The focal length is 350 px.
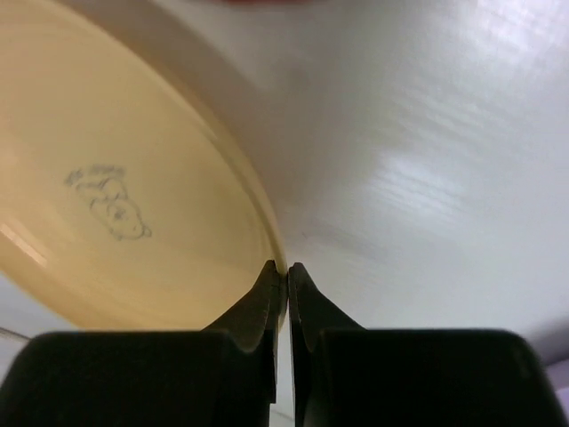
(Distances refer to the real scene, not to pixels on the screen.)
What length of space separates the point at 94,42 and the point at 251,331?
0.122m

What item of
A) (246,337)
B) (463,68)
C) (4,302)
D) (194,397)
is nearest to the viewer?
(194,397)

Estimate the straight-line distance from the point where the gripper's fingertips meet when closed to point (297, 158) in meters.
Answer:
0.046

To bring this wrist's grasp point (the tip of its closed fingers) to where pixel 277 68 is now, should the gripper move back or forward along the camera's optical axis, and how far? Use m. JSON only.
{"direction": "back", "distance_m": 0.024}

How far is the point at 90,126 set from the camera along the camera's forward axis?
0.149m

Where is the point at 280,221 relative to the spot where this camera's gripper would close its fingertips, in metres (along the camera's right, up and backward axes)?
(-0.002, 0.020, -0.017)

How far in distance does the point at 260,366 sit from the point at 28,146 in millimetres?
172

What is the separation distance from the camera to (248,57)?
124 millimetres

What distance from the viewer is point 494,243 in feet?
0.498

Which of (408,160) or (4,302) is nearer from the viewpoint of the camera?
(408,160)

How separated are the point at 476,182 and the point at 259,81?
93 millimetres

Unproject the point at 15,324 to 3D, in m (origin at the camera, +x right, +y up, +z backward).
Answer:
(-0.229, -0.089, -0.288)

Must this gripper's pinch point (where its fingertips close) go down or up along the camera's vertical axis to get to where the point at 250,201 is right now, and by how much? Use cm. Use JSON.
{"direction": "up", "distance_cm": 2.9}

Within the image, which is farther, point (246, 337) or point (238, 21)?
point (238, 21)

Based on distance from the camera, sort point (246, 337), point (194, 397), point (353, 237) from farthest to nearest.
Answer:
point (353, 237)
point (246, 337)
point (194, 397)

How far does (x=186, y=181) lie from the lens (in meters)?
0.155

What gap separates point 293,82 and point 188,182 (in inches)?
2.53

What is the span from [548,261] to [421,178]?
0.071 m

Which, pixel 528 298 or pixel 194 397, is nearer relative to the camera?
pixel 194 397

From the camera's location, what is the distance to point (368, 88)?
0.123 meters

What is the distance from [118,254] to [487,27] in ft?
0.622

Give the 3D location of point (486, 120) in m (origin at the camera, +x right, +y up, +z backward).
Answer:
(0.069, 0.034, -0.122)

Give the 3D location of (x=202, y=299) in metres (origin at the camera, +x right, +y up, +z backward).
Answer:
(-0.049, -0.045, -0.193)

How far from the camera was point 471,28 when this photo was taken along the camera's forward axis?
0.350 feet

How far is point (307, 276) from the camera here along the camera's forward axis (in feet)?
0.405

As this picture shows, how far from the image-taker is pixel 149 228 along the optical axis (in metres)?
0.174

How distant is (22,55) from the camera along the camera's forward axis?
134 mm
